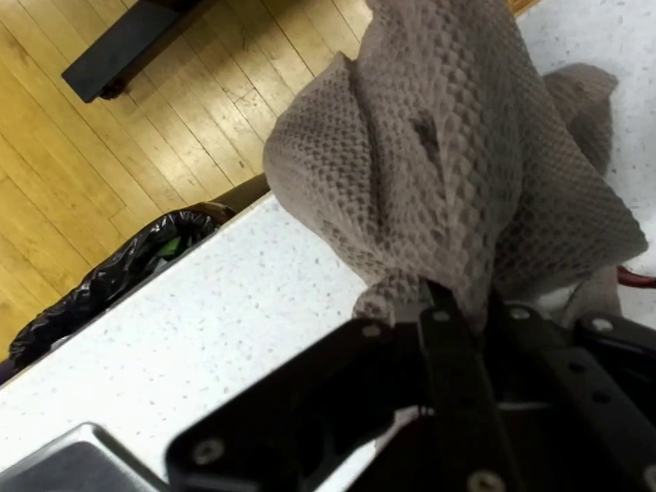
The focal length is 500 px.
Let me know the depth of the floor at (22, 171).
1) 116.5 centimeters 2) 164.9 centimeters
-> 1
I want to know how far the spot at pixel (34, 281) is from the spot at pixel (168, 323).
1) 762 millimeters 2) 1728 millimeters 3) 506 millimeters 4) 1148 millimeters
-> 4
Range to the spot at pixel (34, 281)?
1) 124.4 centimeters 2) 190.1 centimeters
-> 1
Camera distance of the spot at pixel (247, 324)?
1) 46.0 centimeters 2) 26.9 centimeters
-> 2
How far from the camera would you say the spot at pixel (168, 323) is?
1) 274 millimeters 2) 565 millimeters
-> 1
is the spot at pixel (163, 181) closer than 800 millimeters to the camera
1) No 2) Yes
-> 1
